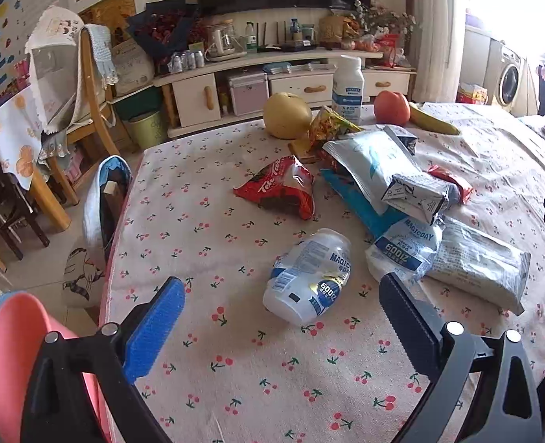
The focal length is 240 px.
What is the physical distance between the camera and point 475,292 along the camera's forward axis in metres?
0.16

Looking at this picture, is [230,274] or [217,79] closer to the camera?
[230,274]

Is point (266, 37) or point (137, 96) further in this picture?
point (266, 37)

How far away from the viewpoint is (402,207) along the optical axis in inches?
7.81

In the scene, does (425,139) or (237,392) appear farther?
(425,139)

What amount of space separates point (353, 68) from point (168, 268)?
1.279 ft

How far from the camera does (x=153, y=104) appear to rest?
3.850 feet

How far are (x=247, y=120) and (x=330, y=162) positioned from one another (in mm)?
1160

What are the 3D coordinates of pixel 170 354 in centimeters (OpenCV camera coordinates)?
(-8.5, 11.2, 16.7)

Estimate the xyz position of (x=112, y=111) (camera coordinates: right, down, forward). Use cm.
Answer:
(-96.3, -63.4, 109.5)

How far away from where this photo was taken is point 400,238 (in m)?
0.20

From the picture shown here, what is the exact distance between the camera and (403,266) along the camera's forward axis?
182 mm

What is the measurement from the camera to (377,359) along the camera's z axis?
152 mm

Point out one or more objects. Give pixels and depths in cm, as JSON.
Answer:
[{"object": "long pale packet", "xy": [481, 268], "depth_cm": 16.6}, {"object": "crushed white plastic bottle", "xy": [310, 277], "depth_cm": 18.1}, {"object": "red snack wrapper", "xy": [281, 189], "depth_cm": 26.3}, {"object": "white pouch", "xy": [367, 165], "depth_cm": 23.4}, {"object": "crumpled white-and-blue bag", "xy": [403, 252], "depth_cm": 19.0}, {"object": "worktop", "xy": [245, 386], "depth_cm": 14.9}]

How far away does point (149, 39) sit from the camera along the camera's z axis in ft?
2.88

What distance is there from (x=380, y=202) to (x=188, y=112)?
4.264 ft

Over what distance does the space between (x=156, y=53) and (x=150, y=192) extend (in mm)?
1196

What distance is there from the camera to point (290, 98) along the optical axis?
34.5cm
